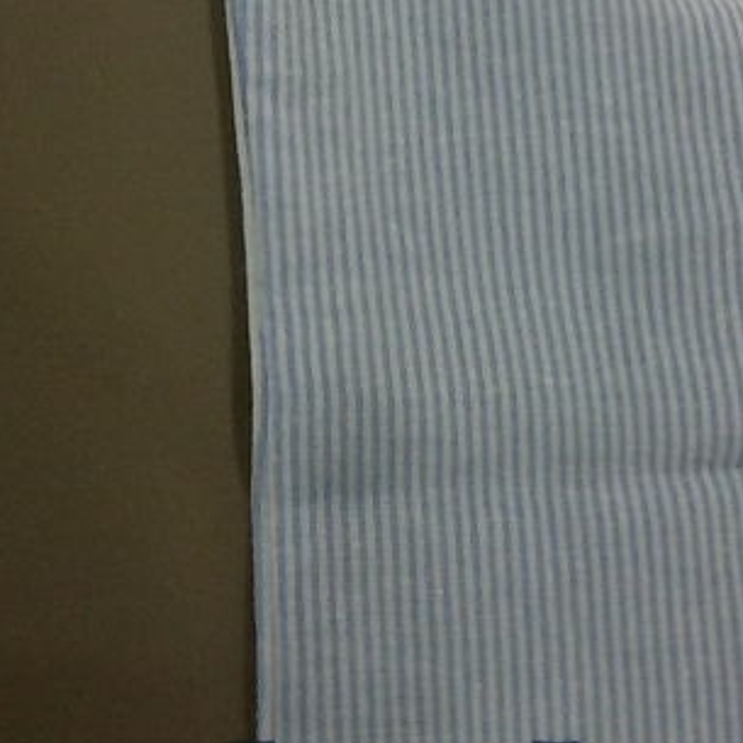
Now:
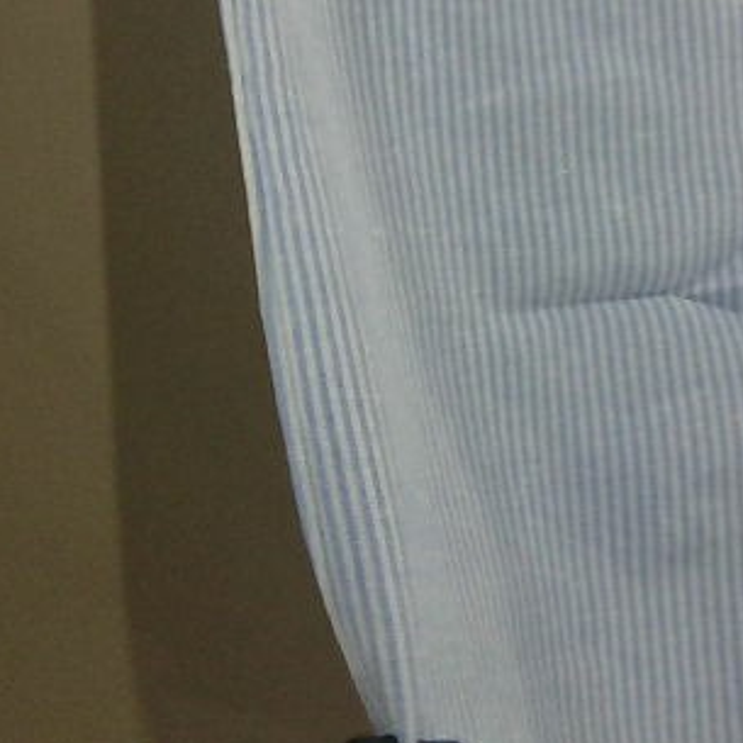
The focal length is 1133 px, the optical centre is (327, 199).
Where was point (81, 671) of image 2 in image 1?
out of view
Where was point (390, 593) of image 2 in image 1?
out of view
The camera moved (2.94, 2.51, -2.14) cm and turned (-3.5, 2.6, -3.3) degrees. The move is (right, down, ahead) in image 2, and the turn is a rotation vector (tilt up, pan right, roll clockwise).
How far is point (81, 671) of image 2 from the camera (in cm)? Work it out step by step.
In image 1: out of view, so can't triangulate
Estimated depth ≈ 19.1 cm
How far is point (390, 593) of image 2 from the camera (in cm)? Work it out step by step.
In image 1: out of view, so can't triangulate
Estimated depth ≈ 15.8 cm
